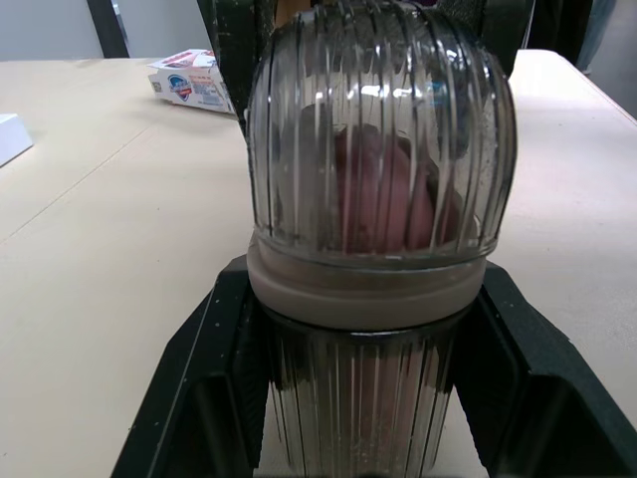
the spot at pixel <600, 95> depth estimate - 14 in.
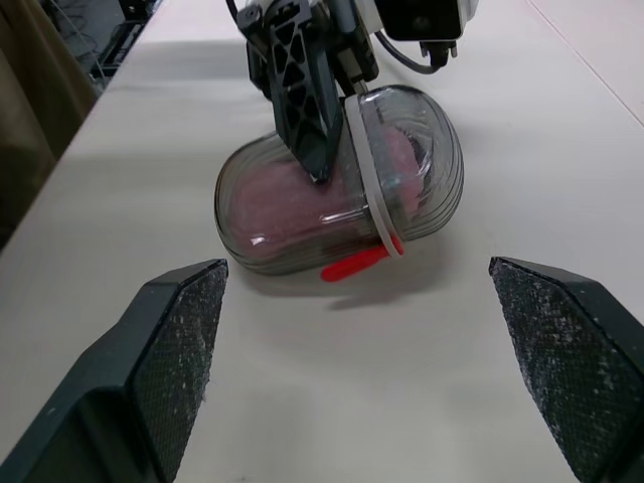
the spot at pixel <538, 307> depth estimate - 3 in.
